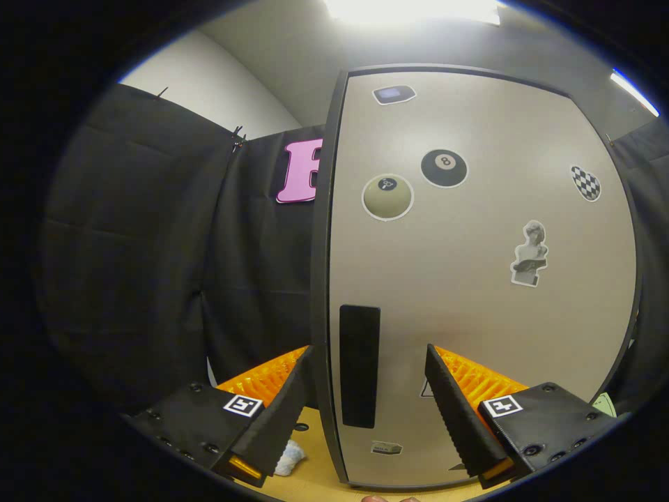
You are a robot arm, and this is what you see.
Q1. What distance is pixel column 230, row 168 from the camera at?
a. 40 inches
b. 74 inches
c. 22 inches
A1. a

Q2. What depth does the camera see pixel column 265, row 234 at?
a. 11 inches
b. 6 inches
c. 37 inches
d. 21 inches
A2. c

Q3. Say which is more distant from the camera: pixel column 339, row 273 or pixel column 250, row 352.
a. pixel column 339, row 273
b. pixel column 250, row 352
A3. b

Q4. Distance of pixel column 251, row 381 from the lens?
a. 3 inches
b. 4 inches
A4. b

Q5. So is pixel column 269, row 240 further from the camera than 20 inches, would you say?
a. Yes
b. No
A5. a

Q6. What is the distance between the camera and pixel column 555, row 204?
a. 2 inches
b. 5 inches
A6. b

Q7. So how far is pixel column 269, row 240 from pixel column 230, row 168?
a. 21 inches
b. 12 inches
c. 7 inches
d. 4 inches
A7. a

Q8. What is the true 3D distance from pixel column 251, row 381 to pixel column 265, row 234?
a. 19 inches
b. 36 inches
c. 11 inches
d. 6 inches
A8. b

